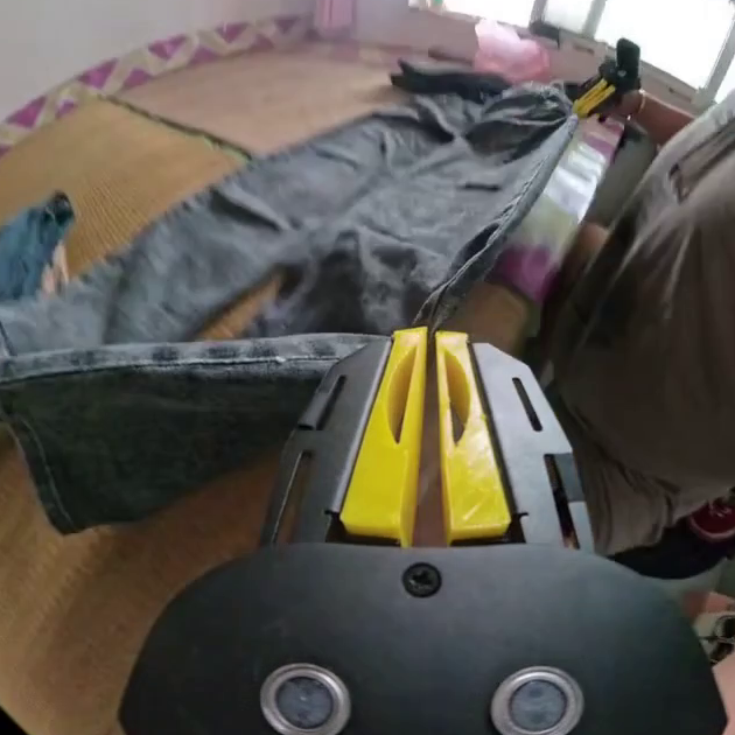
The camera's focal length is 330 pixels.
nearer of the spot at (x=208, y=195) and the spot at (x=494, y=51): the spot at (x=208, y=195)
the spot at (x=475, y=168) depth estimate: 689 mm
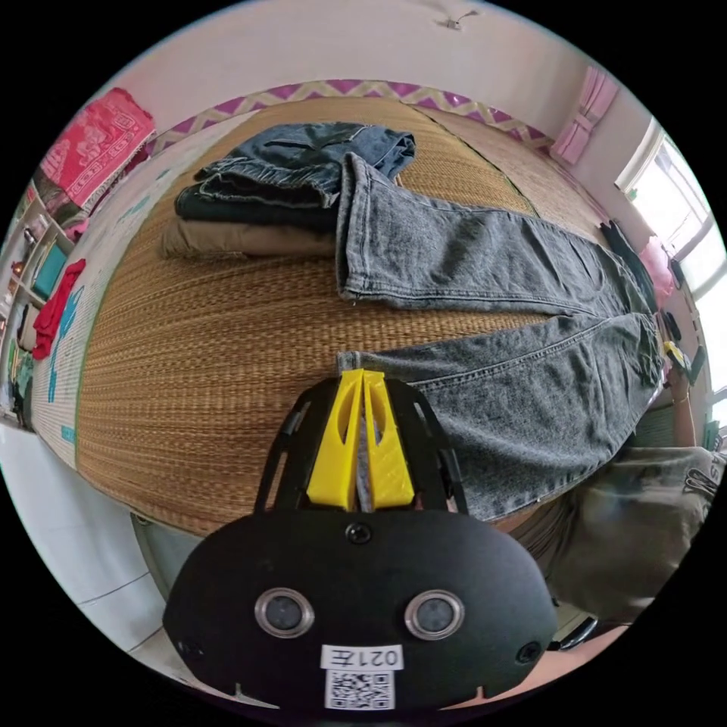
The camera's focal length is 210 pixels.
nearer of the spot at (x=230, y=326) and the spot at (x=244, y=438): the spot at (x=244, y=438)
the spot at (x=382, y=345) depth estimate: 300 mm
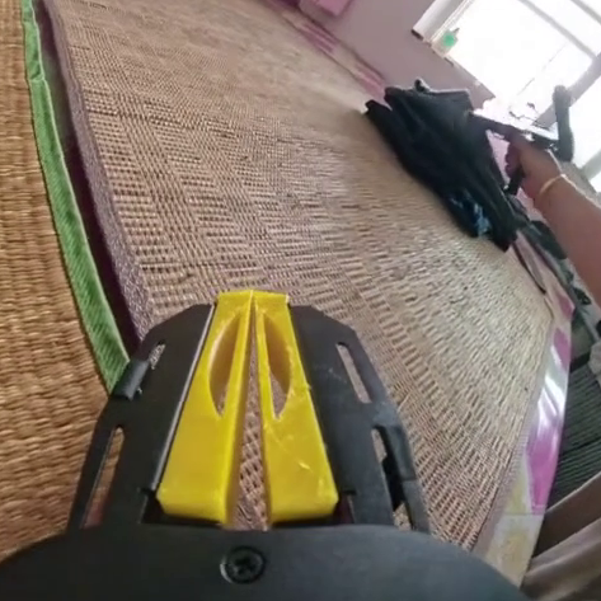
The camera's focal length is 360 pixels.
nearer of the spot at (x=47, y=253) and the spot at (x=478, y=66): the spot at (x=47, y=253)
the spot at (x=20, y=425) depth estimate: 168 mm
